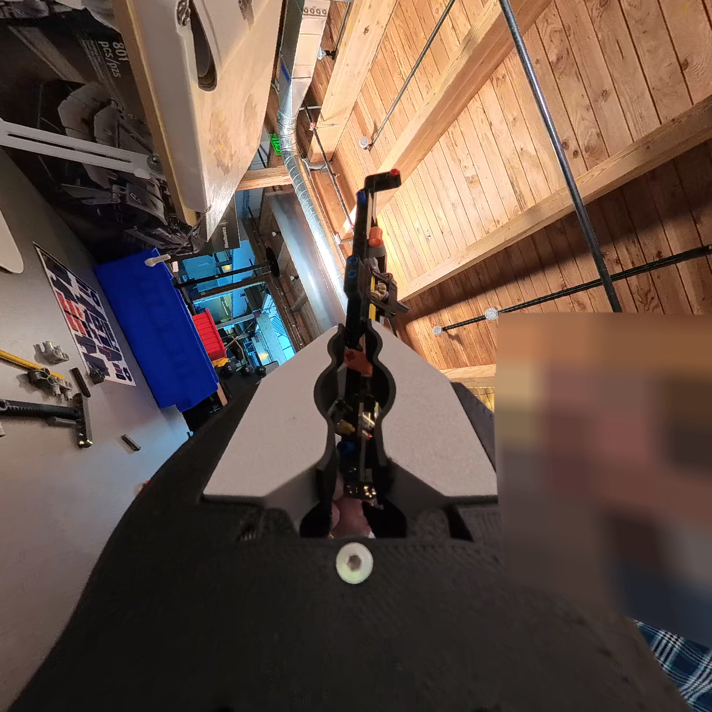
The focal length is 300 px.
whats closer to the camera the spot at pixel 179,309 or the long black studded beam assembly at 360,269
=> The long black studded beam assembly at 360,269, I think.
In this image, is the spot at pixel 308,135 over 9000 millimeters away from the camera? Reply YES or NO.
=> NO.
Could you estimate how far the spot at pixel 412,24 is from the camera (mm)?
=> I'd say 2757 millimeters.
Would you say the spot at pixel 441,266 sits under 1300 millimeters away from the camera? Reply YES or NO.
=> NO.
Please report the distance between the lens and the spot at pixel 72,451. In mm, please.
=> It's about 239 millimeters away.
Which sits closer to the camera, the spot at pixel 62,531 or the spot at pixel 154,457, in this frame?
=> The spot at pixel 62,531.
